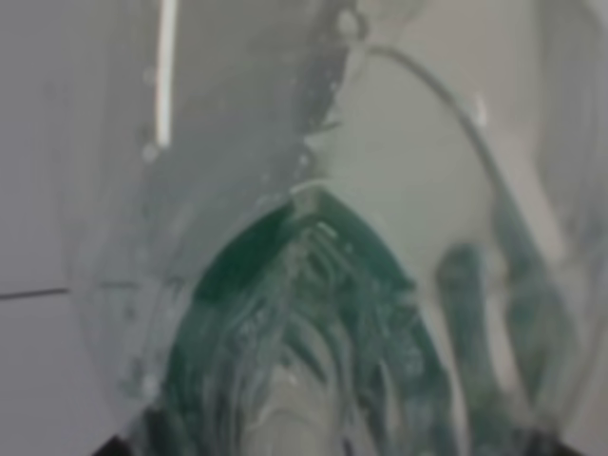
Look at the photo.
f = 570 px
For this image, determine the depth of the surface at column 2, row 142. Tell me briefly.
It's about 13.0in away.
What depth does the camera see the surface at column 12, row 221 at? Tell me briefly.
The depth is 13.6in.
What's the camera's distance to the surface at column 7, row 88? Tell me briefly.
I'd estimate 12.7in.
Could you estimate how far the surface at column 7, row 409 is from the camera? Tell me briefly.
Roughly 14.7in from the viewpoint.
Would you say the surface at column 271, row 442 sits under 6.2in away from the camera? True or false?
true
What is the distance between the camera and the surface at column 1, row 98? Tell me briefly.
Looks like 12.7in.
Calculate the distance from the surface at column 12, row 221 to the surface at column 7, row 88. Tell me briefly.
Around 3.0in, point to point.
